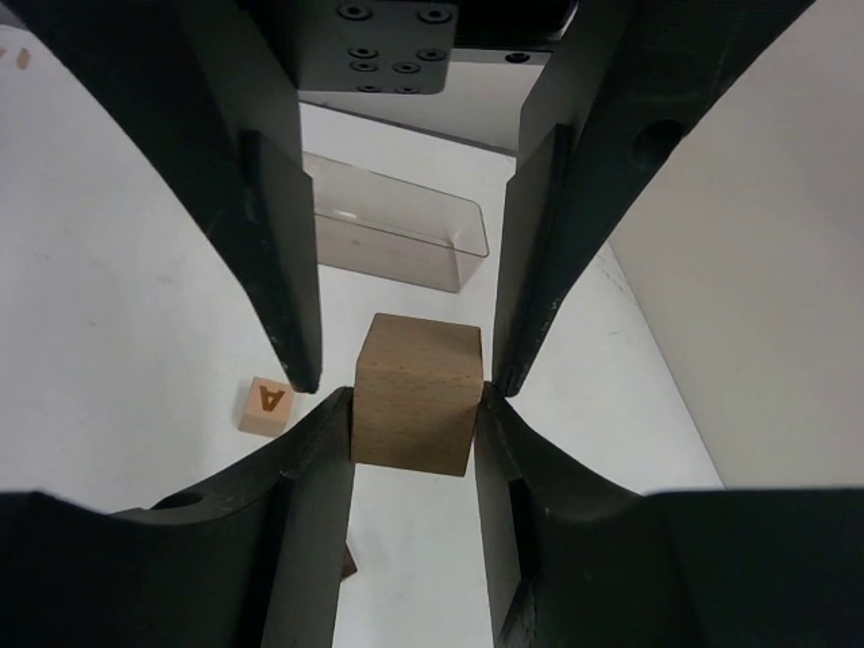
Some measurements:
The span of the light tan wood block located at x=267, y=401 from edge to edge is 3.1 cm.
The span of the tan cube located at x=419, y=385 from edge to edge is 3.0 cm.
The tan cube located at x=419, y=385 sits 12.8 cm from the camera.
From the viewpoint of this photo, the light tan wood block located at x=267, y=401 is 36.5 cm away.
